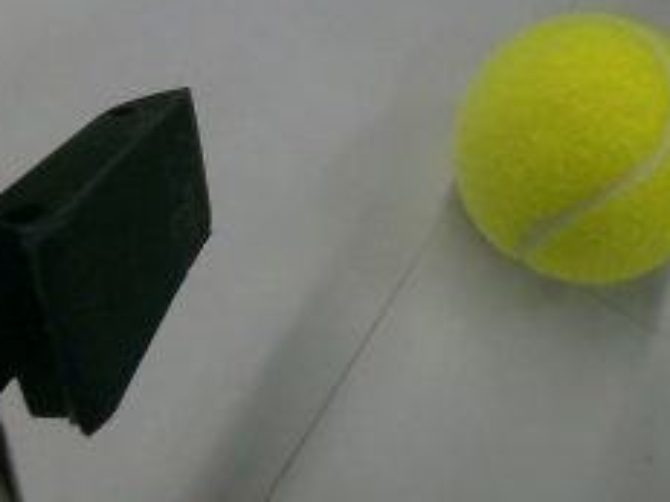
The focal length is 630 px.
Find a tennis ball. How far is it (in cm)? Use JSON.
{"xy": [587, 134], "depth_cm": 13.0}
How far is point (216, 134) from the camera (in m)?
0.178
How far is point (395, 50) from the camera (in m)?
0.207
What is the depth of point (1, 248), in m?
0.062
